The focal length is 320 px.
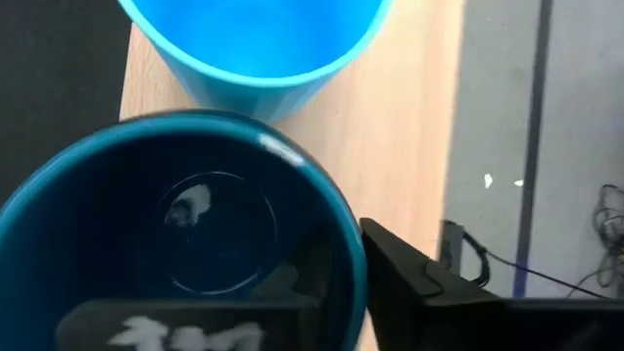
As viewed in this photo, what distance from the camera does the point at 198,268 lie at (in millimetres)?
155

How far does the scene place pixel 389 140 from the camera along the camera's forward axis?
19.7cm

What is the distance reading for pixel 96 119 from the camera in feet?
0.955

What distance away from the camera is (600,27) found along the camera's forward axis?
1.515 metres

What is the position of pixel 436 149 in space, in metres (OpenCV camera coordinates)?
(0.080, -0.017, 0.204)

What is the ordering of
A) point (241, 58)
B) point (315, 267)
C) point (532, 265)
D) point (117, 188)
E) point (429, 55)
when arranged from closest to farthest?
1. point (315, 267)
2. point (117, 188)
3. point (241, 58)
4. point (429, 55)
5. point (532, 265)

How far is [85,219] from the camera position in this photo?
11.8cm

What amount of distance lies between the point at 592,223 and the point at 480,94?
0.868m

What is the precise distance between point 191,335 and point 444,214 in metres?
1.409

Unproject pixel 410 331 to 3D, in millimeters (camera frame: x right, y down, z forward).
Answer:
(22, 35, 70)

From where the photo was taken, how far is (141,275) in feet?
0.468

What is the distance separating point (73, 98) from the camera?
28.7 cm

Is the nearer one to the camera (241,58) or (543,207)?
(241,58)

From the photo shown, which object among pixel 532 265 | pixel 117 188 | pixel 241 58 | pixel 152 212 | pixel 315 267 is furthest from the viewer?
pixel 532 265

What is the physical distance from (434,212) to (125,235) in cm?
17.4

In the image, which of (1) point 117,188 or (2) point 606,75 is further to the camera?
(2) point 606,75

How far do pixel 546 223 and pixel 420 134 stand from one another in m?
1.625

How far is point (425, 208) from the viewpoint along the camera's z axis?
0.666 ft

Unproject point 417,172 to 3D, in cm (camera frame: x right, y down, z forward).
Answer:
(6.7, -0.2, 20.2)

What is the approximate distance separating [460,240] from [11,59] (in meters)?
0.766

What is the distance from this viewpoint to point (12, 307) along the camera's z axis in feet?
0.312

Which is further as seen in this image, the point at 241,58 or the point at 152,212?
the point at 241,58

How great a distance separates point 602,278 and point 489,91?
110.0 centimetres
